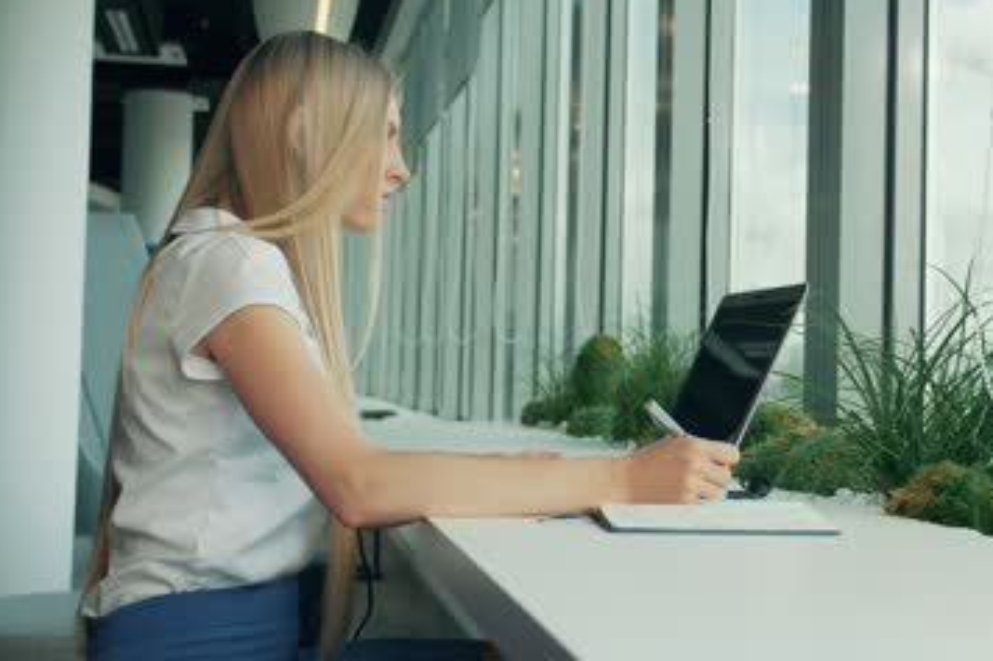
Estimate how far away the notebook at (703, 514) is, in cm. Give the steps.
Opposite edges: (596, 516), (827, 517)
Physical size ≈ 25.7 cm
Size in the image = √((827 - 596)² + (517 - 516)²) = 231 px
Focal length ≈ 1600 px
Depth = focal length · physical size / size in the image = 1600 · 25.7 / 231 = 178.0 cm
